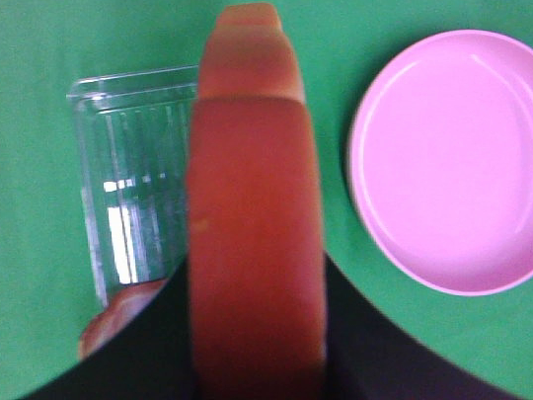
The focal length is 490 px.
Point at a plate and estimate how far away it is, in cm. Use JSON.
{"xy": [458, 143], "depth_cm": 41.1}
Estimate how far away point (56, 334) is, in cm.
34.8
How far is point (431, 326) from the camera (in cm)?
41.1
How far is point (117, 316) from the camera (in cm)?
33.8
